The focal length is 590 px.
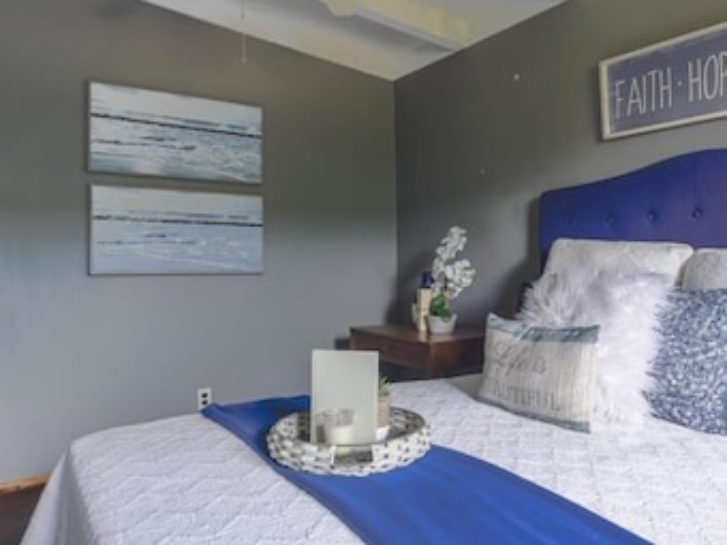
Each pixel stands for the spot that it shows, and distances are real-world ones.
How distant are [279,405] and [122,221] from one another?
173cm

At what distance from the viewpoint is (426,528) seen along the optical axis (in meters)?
0.99

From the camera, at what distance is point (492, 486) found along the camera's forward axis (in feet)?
3.78

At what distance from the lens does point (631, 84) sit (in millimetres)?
2297

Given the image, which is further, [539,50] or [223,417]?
[539,50]

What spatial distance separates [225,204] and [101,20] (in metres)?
1.08

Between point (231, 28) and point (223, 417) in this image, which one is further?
point (231, 28)

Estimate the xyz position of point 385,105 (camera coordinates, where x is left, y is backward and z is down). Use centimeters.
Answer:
(-17, -388, -111)

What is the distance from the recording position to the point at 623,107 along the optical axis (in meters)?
2.34

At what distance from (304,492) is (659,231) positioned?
171 cm

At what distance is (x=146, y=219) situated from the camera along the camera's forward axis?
317 centimetres

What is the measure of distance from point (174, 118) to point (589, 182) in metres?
2.16

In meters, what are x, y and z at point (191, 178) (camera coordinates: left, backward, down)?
(0.90, -3.26, -0.51)

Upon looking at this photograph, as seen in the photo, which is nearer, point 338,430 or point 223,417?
point 338,430

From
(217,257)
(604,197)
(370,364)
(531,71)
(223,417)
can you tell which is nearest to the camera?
(370,364)

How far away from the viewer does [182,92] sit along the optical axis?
326 centimetres

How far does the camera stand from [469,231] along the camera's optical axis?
3.26m

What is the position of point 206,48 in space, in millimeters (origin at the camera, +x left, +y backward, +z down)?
(847, -3327, -1241)

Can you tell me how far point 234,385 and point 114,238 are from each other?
3.35 feet

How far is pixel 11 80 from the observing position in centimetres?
291

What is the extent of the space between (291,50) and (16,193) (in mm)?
1650

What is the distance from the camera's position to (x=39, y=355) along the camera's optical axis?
9.86 feet

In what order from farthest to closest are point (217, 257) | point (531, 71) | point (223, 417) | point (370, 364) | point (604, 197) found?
point (217, 257)
point (531, 71)
point (604, 197)
point (223, 417)
point (370, 364)
